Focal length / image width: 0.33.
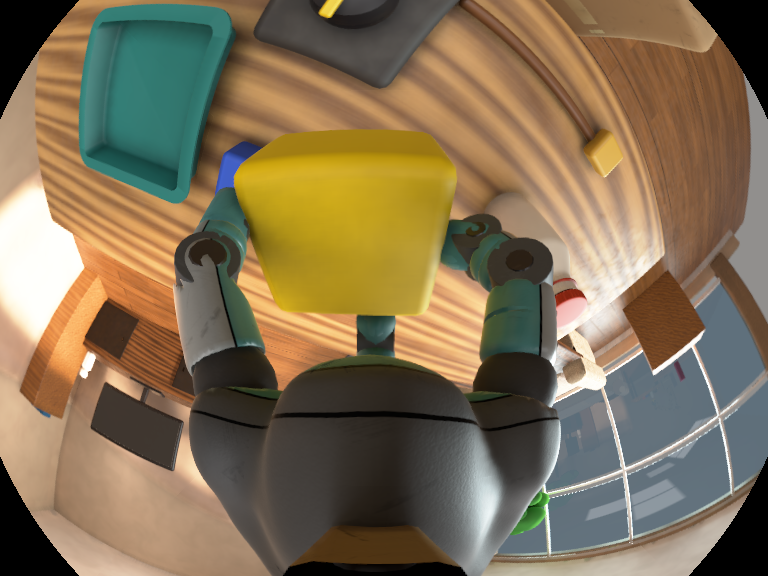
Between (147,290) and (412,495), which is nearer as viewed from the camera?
(412,495)

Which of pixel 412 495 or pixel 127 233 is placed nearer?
pixel 412 495

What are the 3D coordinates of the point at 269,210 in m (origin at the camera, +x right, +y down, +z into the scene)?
(-0.043, -0.029, 0.084)

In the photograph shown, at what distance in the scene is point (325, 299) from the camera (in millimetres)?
121

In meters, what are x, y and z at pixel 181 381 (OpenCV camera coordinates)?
(-2.083, 0.962, 1.886)

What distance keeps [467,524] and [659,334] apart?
3.118 m

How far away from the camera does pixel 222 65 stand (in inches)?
7.08

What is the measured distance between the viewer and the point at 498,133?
0.271m

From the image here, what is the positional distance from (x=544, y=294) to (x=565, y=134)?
0.370 meters

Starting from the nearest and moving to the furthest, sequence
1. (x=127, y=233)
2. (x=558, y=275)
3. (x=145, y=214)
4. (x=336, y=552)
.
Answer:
(x=336, y=552) < (x=558, y=275) < (x=145, y=214) < (x=127, y=233)

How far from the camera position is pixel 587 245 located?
1.317 ft

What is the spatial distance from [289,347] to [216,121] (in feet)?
7.276

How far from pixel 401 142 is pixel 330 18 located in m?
0.206

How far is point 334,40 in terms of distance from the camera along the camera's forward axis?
16.7 cm

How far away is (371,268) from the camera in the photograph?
0.106m

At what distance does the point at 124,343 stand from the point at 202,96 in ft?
10.072

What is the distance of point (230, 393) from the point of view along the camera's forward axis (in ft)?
0.149

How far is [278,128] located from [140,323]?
3130 mm

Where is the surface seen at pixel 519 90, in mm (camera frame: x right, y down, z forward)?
(175, -255, 222)

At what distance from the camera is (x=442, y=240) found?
98 millimetres

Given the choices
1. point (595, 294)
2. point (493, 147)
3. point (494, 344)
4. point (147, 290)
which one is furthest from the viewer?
point (147, 290)

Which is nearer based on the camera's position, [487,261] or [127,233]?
[487,261]

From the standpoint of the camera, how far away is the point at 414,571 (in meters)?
0.017
